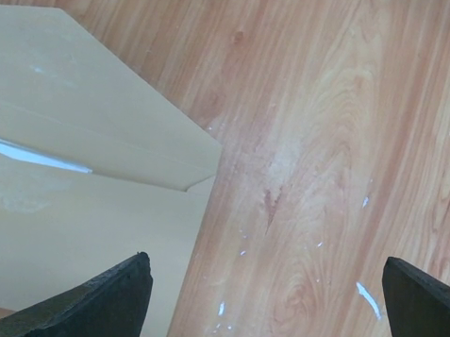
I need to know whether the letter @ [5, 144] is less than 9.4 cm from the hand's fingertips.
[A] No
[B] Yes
[A] No

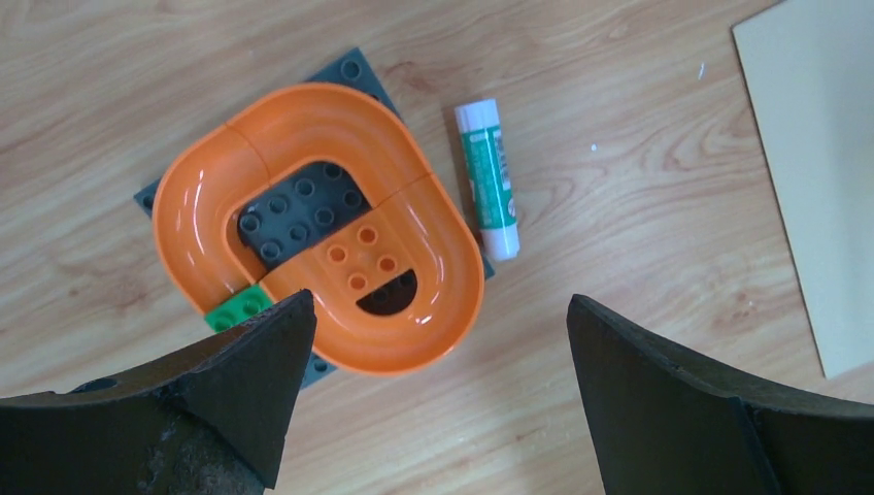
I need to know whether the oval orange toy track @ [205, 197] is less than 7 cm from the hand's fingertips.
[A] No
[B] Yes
[A] No

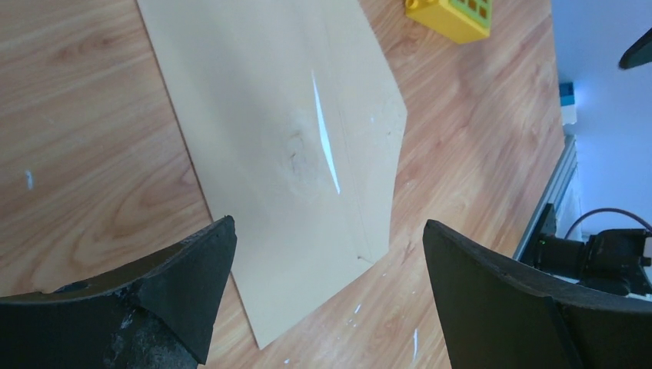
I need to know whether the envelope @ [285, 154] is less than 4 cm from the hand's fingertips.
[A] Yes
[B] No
[B] No

